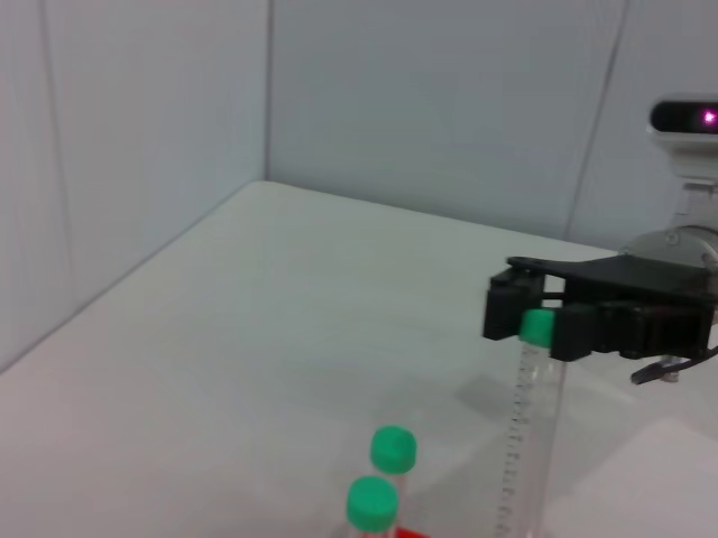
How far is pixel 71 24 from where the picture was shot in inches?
18.48

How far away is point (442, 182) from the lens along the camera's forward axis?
0.822 m

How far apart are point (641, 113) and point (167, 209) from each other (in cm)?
49.9

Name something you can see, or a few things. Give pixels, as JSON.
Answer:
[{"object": "capped tube", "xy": [521, 437]}]

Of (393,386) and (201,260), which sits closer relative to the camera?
(393,386)

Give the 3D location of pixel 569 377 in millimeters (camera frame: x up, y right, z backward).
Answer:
(-88, 181, -571)

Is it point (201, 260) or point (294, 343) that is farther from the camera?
point (201, 260)

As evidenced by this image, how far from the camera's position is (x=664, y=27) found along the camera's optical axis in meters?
0.687

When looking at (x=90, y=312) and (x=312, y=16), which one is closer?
(x=90, y=312)

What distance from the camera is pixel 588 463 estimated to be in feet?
1.582

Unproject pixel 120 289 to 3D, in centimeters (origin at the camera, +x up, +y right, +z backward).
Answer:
(-1.6, -20.4, -60.7)

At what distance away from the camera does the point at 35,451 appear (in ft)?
1.420

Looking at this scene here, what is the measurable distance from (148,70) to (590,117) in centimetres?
46.0

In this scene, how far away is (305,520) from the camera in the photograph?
16.15 inches

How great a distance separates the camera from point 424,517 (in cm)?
42.3

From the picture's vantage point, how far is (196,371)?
1.702 feet

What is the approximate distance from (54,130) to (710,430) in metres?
0.533

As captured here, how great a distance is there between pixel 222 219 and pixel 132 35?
252mm
